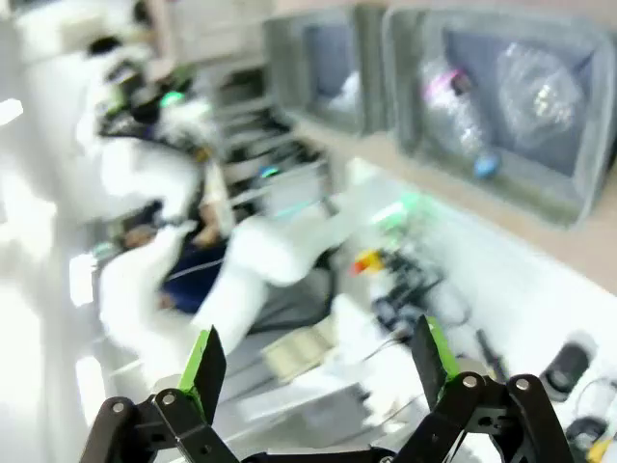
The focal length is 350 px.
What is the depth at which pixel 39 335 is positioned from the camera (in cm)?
211.8

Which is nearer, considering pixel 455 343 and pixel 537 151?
pixel 537 151

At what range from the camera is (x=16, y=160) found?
280.5cm

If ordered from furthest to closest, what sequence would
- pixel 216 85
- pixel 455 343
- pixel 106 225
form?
pixel 106 225 > pixel 216 85 > pixel 455 343

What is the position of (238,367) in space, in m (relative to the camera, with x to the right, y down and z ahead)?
(-0.732, 1.372, 3.598)

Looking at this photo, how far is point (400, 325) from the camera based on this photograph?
41.00 inches

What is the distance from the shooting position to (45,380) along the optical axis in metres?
1.896

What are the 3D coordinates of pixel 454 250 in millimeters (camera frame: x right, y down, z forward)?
(343, 21, 765)

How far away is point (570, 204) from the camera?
12.95 inches

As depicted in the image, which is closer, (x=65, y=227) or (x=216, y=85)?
(x=216, y=85)

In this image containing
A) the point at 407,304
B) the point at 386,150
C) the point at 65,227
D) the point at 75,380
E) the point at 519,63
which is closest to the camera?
the point at 519,63

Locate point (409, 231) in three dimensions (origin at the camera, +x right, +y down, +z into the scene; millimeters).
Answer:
(264, -24, 877)

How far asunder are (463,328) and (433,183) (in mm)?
475

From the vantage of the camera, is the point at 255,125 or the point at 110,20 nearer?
the point at 255,125

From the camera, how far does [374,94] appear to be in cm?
50.2

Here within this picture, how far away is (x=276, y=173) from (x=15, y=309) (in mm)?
2307

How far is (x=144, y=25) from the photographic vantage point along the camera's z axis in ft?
5.843

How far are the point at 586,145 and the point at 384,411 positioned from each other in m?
1.185

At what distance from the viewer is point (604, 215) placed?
0.303 meters

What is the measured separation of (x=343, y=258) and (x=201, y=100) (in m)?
1.355

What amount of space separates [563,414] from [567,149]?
0.653 m

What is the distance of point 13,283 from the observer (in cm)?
202.6

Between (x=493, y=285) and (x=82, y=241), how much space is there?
512.6cm
